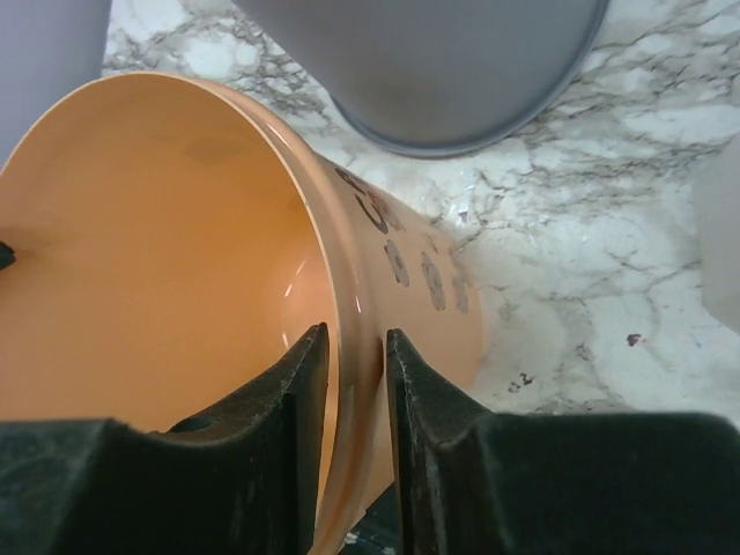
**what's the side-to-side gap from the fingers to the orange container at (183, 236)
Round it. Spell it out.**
Eleven centimetres to the left

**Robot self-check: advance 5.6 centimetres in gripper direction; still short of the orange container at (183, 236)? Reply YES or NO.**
YES

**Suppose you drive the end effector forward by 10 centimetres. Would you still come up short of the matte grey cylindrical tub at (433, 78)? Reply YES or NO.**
YES

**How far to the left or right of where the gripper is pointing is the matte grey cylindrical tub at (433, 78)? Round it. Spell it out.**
Four centimetres to the right

